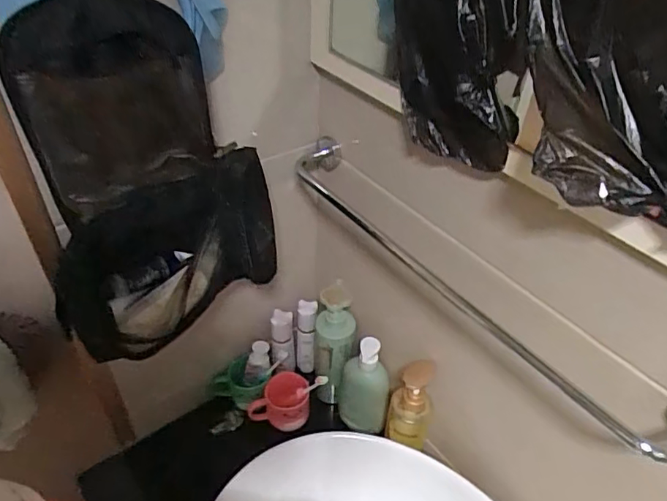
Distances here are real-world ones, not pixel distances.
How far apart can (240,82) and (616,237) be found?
0.622 meters

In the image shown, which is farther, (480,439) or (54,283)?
(480,439)

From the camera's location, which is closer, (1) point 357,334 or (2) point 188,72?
(2) point 188,72

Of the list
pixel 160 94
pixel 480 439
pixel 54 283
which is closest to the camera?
pixel 160 94

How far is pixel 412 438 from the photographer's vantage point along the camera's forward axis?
774 millimetres

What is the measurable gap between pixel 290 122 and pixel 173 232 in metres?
0.305

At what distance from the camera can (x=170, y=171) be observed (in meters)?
0.611

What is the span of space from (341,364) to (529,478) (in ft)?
1.077

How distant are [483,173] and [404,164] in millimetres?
124

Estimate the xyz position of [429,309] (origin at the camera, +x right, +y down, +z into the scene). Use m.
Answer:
(0.130, 0.080, 0.703)

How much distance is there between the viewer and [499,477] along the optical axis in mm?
787

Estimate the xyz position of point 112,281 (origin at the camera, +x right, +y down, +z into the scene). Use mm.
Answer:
(-260, 37, 625)

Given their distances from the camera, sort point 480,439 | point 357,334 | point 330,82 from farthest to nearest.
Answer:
point 357,334, point 480,439, point 330,82

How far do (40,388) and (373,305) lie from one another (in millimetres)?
563

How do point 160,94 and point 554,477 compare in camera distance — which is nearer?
point 160,94

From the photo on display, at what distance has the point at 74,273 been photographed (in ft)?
2.006

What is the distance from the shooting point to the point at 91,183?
1.880 feet

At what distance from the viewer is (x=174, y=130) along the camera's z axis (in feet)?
1.901

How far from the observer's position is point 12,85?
0.500 m

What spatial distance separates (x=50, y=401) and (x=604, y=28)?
2.945 ft

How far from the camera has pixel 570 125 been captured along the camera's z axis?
1.275 feet

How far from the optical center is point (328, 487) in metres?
0.772

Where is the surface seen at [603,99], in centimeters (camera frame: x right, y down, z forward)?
(19.8, -11.1, 37.9)
